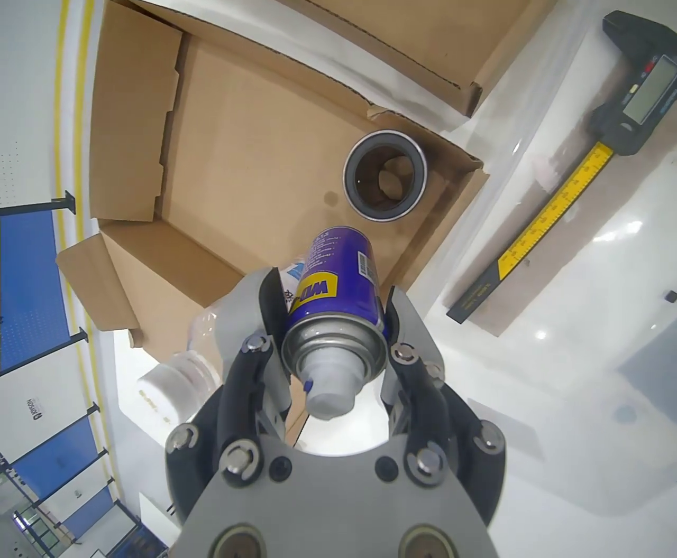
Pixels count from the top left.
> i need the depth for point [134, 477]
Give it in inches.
Maybe 143.5 inches.
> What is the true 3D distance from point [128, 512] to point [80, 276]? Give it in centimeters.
roughly 708.6 centimeters
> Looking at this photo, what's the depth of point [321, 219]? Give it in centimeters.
About 24.4 centimeters.
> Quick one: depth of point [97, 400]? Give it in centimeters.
298.5 centimeters or so.
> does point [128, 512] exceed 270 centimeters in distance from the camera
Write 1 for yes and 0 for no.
1
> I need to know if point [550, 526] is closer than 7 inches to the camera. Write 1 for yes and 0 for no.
0
